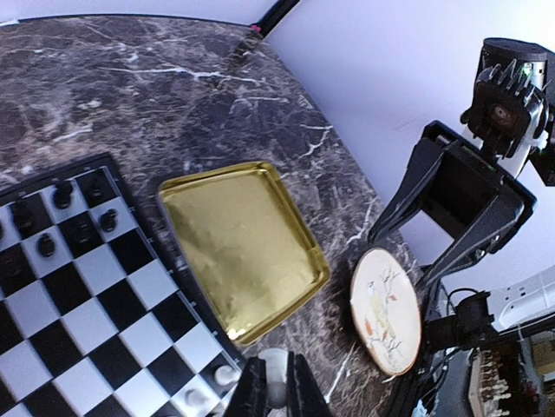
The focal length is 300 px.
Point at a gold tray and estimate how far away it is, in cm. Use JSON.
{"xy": [251, 251], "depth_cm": 32.2}
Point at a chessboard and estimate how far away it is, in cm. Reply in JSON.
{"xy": [110, 334], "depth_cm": 18.3}
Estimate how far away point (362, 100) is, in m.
0.613
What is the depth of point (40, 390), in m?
0.131
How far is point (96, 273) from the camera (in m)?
0.196
